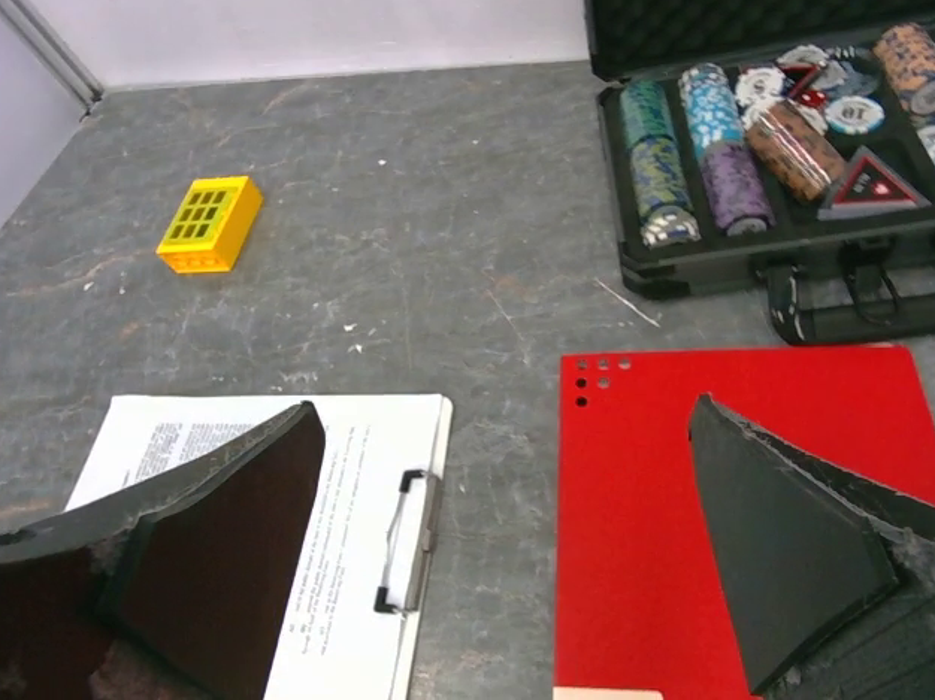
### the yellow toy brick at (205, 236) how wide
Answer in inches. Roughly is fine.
3 inches

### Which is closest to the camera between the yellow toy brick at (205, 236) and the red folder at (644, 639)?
the red folder

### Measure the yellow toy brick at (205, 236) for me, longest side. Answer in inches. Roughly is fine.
4 inches

